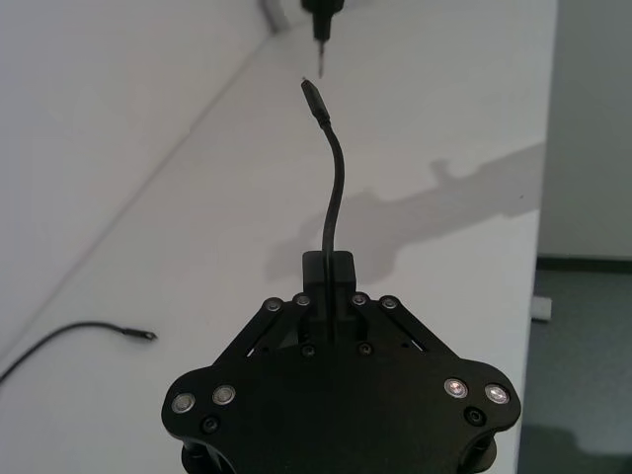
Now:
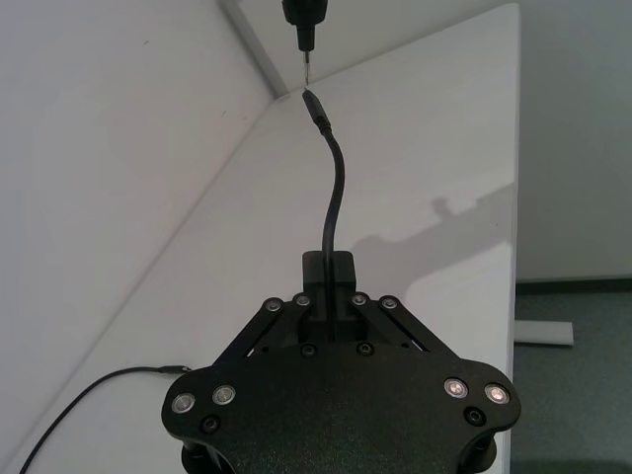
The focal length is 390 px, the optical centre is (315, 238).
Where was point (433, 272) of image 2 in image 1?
[430, 241]
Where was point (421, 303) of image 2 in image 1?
[414, 275]
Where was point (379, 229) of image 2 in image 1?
[374, 189]
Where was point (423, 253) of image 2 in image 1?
[420, 219]
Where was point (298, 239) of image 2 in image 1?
[283, 194]
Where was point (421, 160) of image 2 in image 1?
[425, 116]
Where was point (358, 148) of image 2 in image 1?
[356, 98]
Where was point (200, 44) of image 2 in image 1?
out of view
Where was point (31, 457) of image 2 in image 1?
out of view
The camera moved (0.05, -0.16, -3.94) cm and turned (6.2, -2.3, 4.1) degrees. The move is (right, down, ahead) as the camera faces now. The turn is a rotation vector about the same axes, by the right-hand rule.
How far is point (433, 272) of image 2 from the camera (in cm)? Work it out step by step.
Same point in image 1: (430, 241)
Lens distortion: small
With the camera's turn undone = (430, 241) rotated by (-6.2, 2.3, -4.1) degrees = (449, 275)
Disparity in x = 449 − 433 = 16 px
Pixels from centre = 449 − 315 = 134 px
Depth = (focal length × move right − pixels from centre × move ahead) / disparity = (390 × 0.05 − 134 × (-3.94)) / 16 = (19.5 − (-527.96)) / 16 = 547.46 / 16 = 34.2 cm
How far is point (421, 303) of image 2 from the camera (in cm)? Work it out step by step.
Same point in image 1: (414, 275)
Lens distortion: small
With the camera's turn undone = (414, 275) rotated by (-6.2, 2.3, -4.1) degrees = (437, 311)
Disparity in x = 437 − 421 = 16 px
Pixels from centre = 437 − 315 = 122 px
Depth = (focal length × move right − pixels from centre × move ahead) / disparity = (390 × 0.05 − 122 × (-3.94)) / 16 = (19.5 − (-480.68)) / 16 = 500.18 / 16 = 31.3 cm
